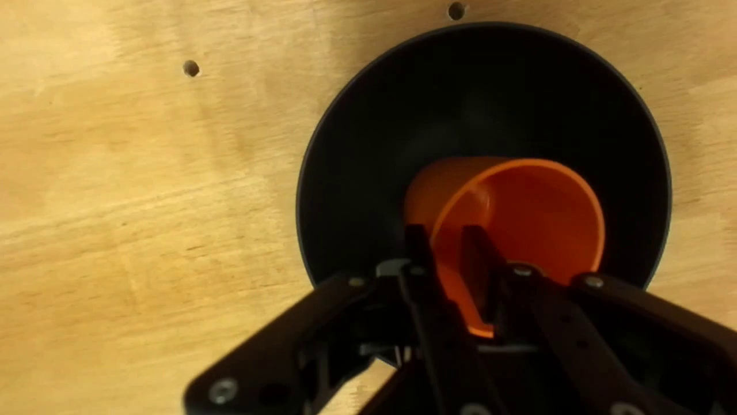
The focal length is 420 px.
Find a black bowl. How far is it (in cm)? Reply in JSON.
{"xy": [487, 88], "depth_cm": 23.0}
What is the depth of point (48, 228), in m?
0.28
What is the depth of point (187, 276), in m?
0.28
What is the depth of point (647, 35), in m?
0.24
